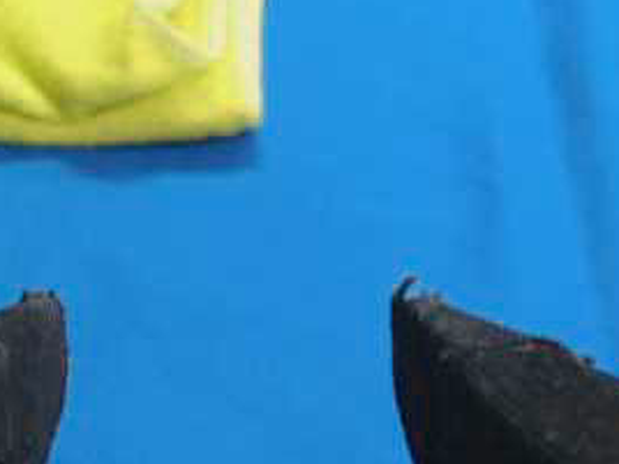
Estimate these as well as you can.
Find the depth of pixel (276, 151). Pixel (276, 151) sits about 40.0 cm away.
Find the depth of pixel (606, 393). Pixel (606, 393) sits about 12.2 cm away.
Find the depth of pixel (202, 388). Pixel (202, 388) sits about 34.8 cm away.
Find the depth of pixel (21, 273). Pixel (21, 273) sits about 36.6 cm away.
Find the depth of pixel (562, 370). Pixel (562, 370) sits about 12.9 cm away.
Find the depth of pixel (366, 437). Pixel (366, 437) sits about 34.4 cm away.
